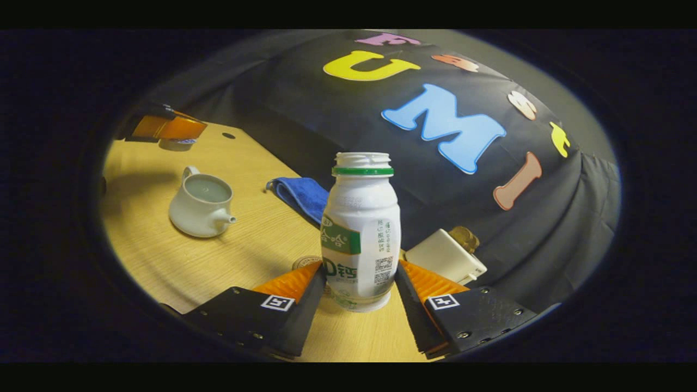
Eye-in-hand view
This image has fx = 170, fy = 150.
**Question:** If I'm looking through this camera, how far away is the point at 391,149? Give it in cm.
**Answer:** Around 44.1 centimeters

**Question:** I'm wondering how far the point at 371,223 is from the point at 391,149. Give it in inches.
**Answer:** Around 16.4 inches

